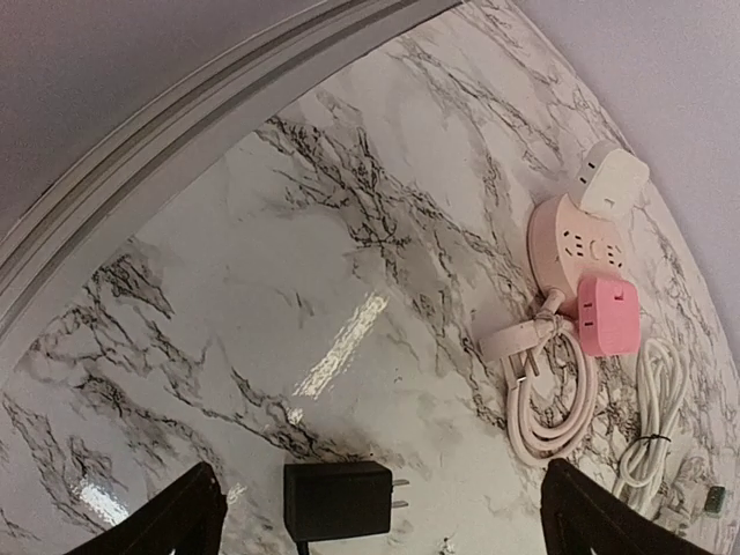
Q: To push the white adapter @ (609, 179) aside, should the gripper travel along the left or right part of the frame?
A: right
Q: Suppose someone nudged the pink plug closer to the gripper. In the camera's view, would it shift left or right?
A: left
